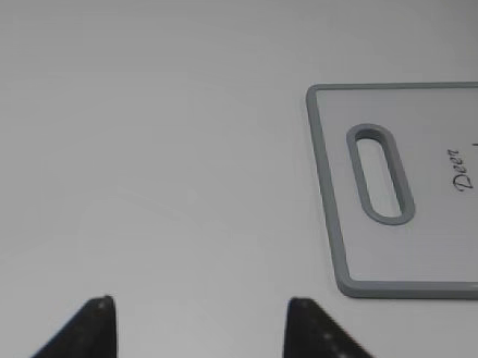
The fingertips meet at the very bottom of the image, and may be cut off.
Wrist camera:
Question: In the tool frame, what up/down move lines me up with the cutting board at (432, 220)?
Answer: Down: 9.1 cm

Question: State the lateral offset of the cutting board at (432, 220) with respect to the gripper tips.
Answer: Right: 18.3 cm

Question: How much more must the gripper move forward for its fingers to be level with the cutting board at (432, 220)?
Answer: 28.1 cm

